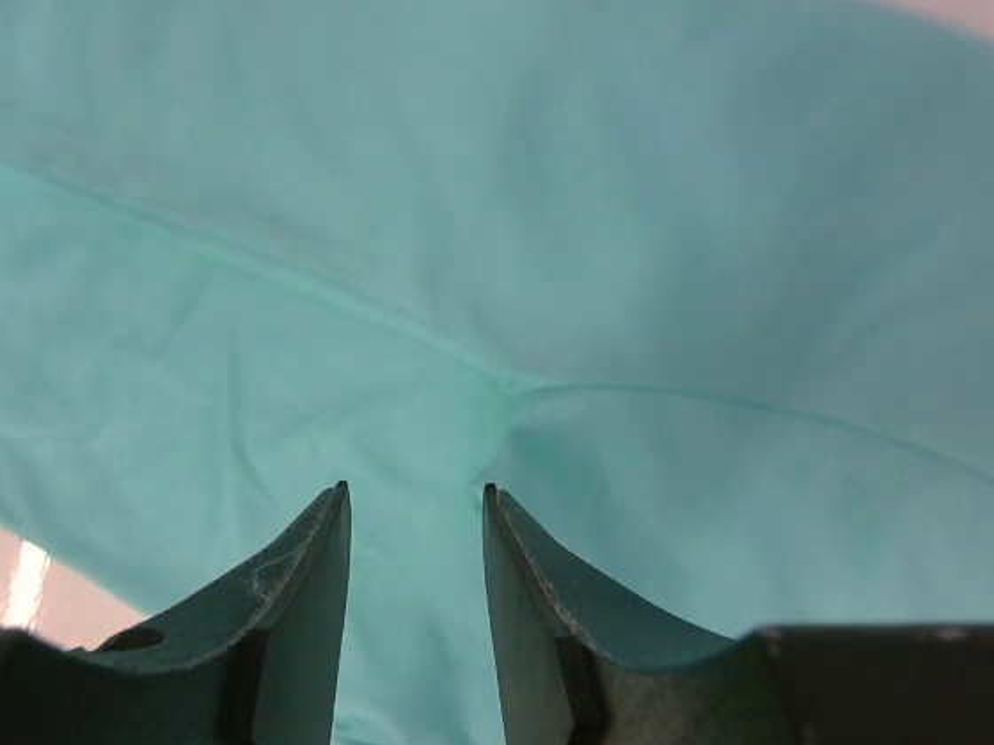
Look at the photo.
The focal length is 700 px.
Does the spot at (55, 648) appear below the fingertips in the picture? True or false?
true
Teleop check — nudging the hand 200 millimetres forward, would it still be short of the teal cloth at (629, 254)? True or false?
false
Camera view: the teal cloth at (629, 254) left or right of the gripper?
right
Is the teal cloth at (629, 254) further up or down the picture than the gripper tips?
up
